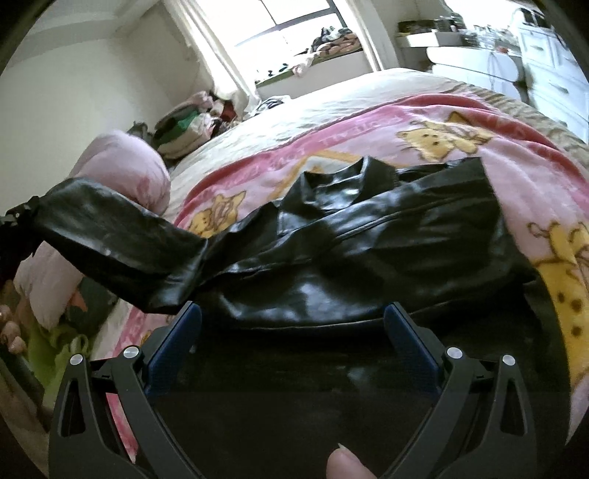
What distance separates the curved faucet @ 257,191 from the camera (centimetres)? curved faucet not found
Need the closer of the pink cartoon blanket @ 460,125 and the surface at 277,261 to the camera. surface at 277,261
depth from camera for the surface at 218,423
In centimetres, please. 17.0
